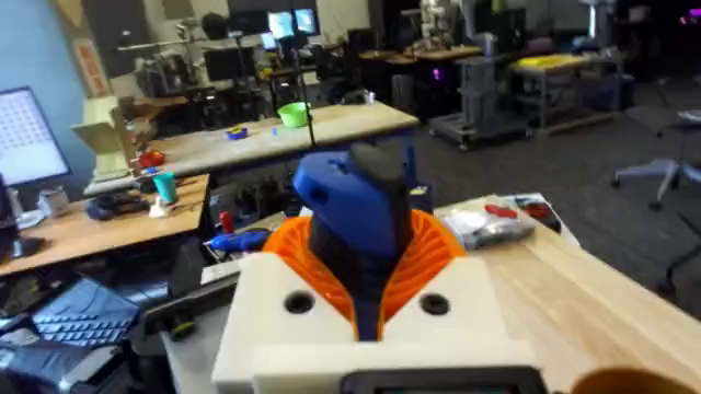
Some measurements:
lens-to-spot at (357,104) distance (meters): 2.88
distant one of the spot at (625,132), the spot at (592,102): spot at (592,102)
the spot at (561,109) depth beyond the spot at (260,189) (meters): 2.15
